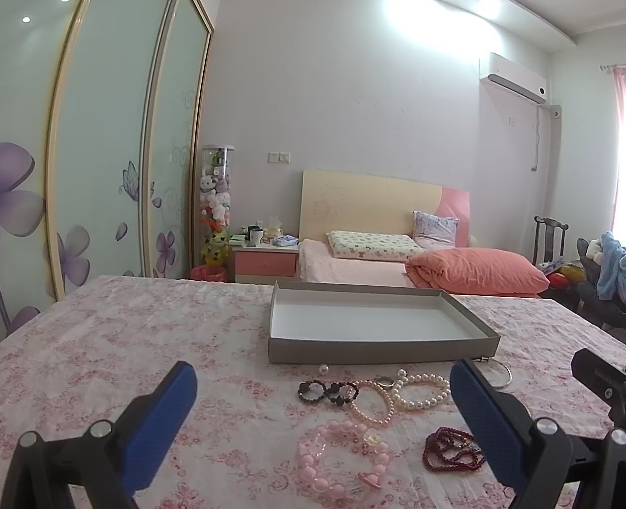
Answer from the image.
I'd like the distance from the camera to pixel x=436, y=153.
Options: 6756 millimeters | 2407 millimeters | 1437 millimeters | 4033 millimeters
2407 millimeters
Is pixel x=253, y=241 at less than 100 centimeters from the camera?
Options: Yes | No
No
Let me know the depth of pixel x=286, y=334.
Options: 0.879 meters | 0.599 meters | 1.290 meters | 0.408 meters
0.408 meters
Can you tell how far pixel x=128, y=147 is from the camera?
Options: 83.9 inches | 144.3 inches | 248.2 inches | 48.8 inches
48.8 inches
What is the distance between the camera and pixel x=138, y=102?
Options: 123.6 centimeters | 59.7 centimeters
123.6 centimeters
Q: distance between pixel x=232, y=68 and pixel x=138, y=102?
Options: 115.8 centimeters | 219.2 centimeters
115.8 centimeters
